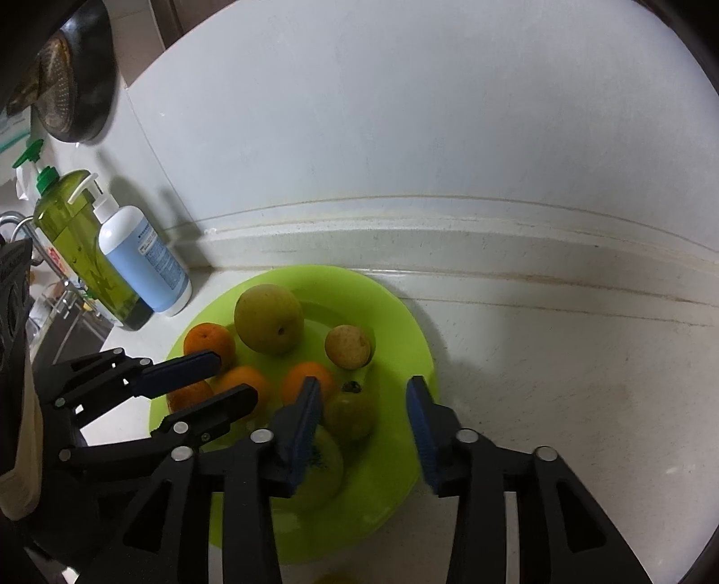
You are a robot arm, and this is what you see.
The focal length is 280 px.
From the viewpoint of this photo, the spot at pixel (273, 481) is 6.4 cm away.
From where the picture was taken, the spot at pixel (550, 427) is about 12.9 cm away.
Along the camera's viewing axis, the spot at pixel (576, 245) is 16.0 cm out.
